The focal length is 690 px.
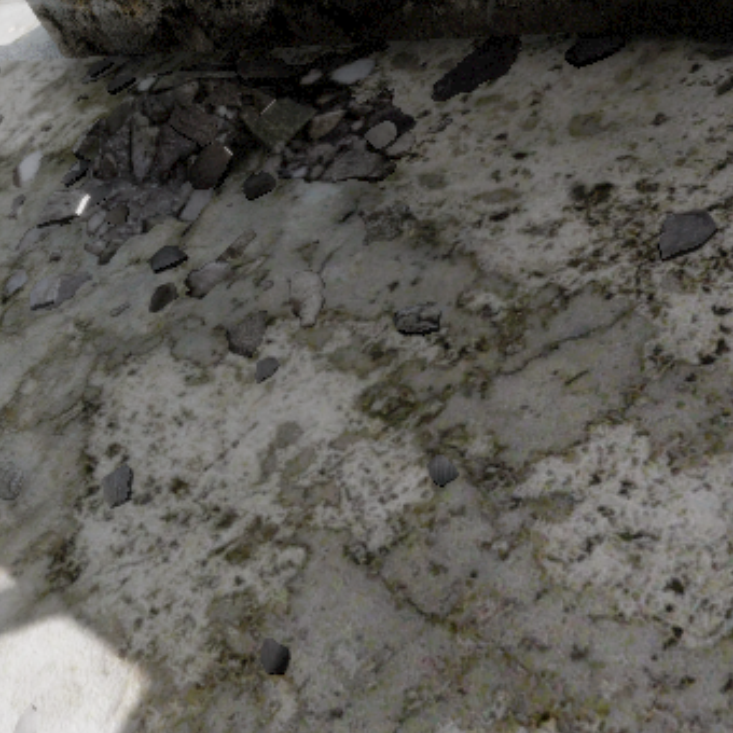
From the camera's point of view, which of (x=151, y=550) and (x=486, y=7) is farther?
(x=486, y=7)

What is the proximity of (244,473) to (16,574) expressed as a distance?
960mm

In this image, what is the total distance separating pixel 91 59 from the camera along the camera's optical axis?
4.93 metres

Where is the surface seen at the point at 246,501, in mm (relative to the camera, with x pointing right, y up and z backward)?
(-403, -460, -2238)

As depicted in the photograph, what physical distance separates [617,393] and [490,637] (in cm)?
80

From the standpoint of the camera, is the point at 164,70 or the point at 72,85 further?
the point at 72,85

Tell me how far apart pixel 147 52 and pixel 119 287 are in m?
2.11

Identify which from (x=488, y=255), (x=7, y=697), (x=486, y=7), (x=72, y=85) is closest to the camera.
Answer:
(x=7, y=697)

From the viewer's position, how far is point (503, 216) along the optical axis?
2.67m

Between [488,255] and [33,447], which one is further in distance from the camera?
[33,447]

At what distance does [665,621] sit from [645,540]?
0.22m

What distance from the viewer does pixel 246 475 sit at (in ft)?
7.56

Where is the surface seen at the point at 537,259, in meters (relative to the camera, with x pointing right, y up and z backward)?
(0.57, 0.33, -2.48)

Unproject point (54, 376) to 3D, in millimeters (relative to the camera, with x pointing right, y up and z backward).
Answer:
(-1386, -58, -2999)

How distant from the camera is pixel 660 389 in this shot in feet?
6.65

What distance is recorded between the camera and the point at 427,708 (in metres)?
1.65

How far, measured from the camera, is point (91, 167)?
12.9 feet

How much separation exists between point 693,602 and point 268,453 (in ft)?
4.40

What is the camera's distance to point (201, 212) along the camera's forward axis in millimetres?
3368

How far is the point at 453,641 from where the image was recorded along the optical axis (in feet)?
5.71

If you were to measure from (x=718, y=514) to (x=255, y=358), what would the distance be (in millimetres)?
1624

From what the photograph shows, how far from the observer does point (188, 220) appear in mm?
3331

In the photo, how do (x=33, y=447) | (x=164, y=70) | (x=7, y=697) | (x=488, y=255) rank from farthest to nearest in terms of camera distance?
(x=164, y=70) > (x=33, y=447) > (x=488, y=255) > (x=7, y=697)
